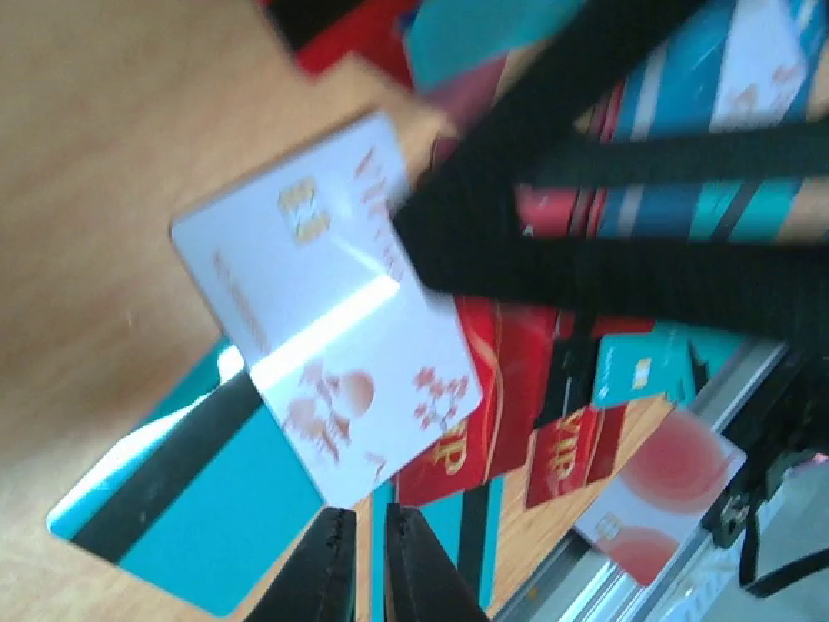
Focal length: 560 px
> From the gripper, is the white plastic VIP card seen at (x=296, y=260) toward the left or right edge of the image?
Left.
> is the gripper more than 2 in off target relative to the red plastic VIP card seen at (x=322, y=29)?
Yep.
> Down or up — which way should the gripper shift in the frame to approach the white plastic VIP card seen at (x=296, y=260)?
Up.
